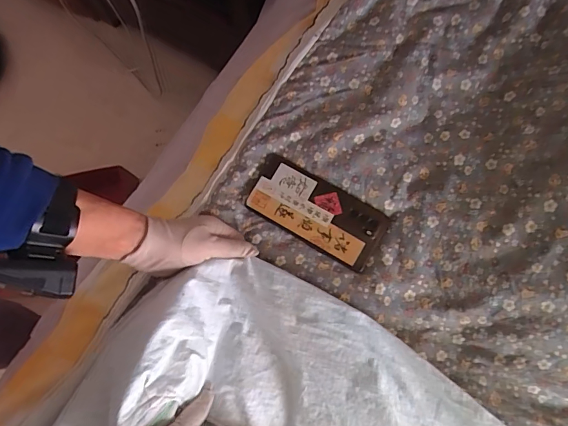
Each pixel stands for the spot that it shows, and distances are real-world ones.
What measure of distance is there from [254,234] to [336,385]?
19.9 centimetres

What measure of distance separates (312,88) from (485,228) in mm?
270

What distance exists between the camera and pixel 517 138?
447mm

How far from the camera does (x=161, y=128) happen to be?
1.196m

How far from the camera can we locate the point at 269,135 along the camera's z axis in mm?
530

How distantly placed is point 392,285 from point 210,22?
707mm

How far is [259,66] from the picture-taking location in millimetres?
581

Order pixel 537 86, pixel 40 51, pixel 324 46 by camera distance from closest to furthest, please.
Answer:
pixel 537 86
pixel 324 46
pixel 40 51

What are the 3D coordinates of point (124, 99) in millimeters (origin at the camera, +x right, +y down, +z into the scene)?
(-449, -324, 1220)

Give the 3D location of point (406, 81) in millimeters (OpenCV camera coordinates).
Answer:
(150, -161, 494)

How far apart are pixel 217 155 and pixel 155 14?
24.74 inches

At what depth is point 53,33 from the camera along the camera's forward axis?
50.42 inches

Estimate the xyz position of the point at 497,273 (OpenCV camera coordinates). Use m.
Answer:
(0.229, 0.065, 0.427)

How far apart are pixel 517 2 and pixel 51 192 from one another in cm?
55.9

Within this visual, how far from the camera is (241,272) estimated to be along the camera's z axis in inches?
19.27

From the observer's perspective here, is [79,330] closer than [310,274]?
No

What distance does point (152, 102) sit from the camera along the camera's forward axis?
1.201 m

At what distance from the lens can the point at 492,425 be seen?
0.391 meters

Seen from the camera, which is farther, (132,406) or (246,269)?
(246,269)

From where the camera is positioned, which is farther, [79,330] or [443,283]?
[79,330]

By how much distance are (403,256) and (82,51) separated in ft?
3.906

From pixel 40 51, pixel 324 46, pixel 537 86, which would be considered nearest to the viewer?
pixel 537 86

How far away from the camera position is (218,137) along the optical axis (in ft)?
1.963
